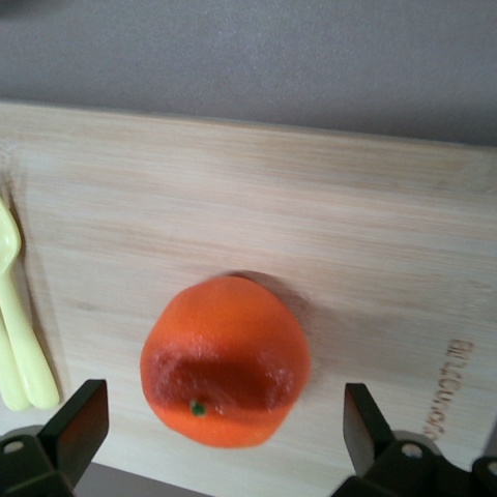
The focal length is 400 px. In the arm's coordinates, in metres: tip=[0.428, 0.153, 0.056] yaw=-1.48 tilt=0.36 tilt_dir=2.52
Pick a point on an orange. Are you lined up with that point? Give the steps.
Orange: at (226, 360)
Where the gripper would land: (226, 404)
Offset right in the picture ≈ 0.001 m
Offset up in the picture ≈ 0.022 m
Picture right, in the arm's axes = (cos(yaw), sin(yaw)) = (cos(-1.48), sin(-1.48)) = (0.091, -0.996)
Picture up, in the arm's axes = (-sin(yaw), cos(yaw)) = (0.996, 0.091)
Move = offset right * picture right + offset up * picture up = 0.001 * (0.091, -0.996) + 0.022 * (0.996, 0.091) = (0.022, 0.001) m
Goal = tip + move = (0.428, 0.153) + (0.022, 0.001) = (0.450, 0.154) m
Distance to move = sqrt(0.022^2 + 0.001^2) = 0.022 m
Lined up (within 0.02 m)? 0.022 >= 0.02, so no
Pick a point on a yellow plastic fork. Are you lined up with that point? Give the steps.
Yellow plastic fork: at (5, 280)
Where the gripper would land: (226, 404)
Offset right in the picture ≈ -0.140 m
Offset up in the picture ≈ 0.027 m
Picture right, in the arm's axes = (cos(yaw), sin(yaw)) = (cos(-1.48), sin(-1.48)) = (0.091, -0.996)
Picture up, in the arm's axes = (-sin(yaw), cos(yaw)) = (0.996, 0.091)
Move = offset right * picture right + offset up * picture up = -0.140 * (0.091, -0.996) + 0.027 * (0.996, 0.091) = (0.014, 0.142) m
Goal = tip + move = (0.428, 0.153) + (0.014, 0.142) = (0.442, 0.295) m
Distance to move = sqrt(0.014^2 + 0.142^2) = 0.143 m
Lined up (within 0.02 m)? 0.143 >= 0.02, so no
